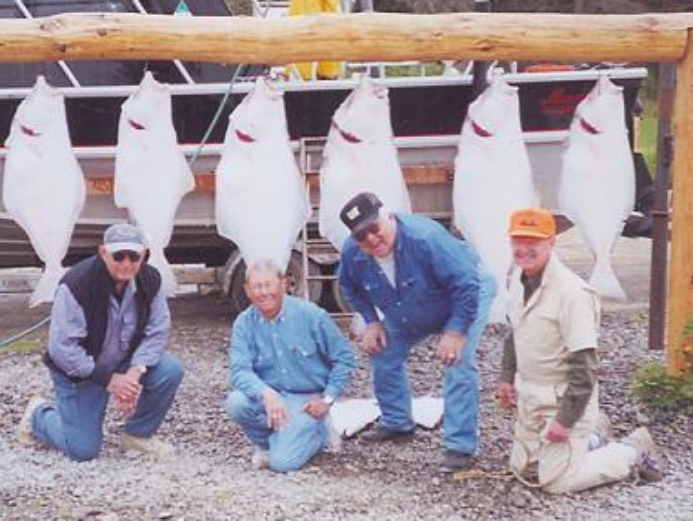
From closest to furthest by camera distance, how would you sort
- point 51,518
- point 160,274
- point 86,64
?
point 51,518
point 160,274
point 86,64

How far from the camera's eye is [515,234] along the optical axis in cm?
452

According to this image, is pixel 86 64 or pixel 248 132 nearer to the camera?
pixel 248 132

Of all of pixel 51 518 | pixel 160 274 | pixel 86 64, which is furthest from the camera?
pixel 86 64

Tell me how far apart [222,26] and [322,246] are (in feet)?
9.57

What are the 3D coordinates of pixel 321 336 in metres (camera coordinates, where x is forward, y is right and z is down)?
(5.01, -0.11, 0.32)

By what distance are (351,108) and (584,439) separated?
1.84 meters

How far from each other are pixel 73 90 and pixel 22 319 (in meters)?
2.13

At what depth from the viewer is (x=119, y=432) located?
5.54 metres

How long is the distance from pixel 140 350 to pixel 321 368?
772 millimetres

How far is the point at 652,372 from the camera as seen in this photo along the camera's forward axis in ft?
19.4

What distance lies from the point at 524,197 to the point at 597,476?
4.66 ft

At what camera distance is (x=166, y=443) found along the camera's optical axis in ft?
17.5

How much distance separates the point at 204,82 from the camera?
329 inches

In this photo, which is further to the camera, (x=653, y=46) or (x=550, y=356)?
(x=653, y=46)

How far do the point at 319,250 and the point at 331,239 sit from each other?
95.1 inches

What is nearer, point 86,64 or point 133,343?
point 133,343

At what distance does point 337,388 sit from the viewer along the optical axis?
16.4ft

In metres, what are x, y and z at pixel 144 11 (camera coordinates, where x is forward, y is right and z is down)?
(8.29, -1.43, -1.76)

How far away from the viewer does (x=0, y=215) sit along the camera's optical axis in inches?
308

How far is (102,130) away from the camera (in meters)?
7.73

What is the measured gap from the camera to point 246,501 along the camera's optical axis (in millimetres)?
4603

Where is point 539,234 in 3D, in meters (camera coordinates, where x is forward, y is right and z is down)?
(4.49, 0.72, -0.10)
